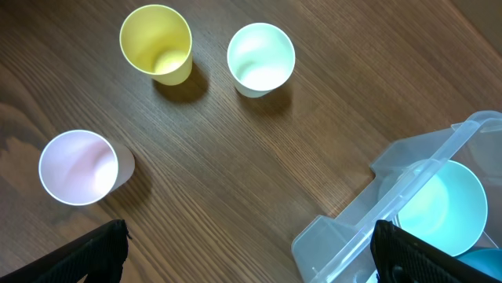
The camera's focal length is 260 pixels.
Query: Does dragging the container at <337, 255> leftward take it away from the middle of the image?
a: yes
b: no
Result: b
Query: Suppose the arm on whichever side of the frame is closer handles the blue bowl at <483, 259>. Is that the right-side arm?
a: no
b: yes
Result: b
